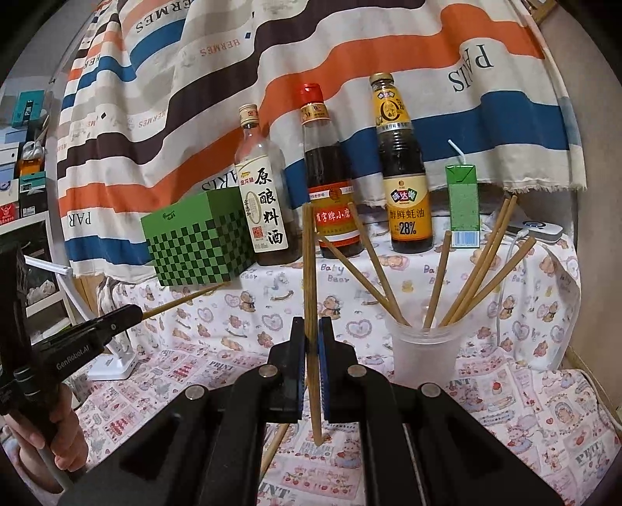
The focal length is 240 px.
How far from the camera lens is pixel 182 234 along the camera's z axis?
0.324 metres

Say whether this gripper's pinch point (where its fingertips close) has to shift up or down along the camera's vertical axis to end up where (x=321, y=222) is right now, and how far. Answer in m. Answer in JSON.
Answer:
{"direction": "up", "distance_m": 0.091}

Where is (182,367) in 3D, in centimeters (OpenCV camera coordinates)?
(-23.5, 19.2, 36.0)

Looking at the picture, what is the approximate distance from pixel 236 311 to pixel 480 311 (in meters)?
0.372

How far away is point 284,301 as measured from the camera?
342 millimetres

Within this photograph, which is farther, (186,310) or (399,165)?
(186,310)

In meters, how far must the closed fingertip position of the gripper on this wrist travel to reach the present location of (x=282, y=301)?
0.219

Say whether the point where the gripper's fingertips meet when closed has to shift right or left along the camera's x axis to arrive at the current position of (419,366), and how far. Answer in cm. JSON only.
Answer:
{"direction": "right", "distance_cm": 11.4}

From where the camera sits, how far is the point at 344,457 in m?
0.174

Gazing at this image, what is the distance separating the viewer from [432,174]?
1.000ft

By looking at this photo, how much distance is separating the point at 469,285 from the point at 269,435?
26.3 cm

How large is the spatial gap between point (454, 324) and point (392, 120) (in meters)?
0.243

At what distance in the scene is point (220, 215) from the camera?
12.51 inches

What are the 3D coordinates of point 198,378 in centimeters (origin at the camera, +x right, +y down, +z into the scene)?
(-18.8, 19.2, 33.0)

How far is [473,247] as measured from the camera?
0.257 m

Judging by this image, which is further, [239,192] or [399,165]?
[239,192]

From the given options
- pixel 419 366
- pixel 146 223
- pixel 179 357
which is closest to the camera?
pixel 419 366

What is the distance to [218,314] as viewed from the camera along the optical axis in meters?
0.384

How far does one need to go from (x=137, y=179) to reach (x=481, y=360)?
0.697m

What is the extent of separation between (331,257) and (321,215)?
0.059 meters

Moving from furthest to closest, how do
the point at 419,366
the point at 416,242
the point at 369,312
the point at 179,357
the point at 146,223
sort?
the point at 179,357 > the point at 146,223 > the point at 369,312 > the point at 416,242 > the point at 419,366

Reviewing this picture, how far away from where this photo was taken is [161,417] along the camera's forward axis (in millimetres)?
51

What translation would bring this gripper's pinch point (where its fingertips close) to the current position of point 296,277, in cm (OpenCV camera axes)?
(-2.2, -1.6, 19.4)

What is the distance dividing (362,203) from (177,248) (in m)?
0.299

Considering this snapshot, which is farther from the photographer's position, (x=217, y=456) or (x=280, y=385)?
(x=280, y=385)

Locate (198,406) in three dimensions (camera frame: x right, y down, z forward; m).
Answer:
(-0.035, 0.045, 0.058)

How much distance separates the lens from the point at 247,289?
352 mm
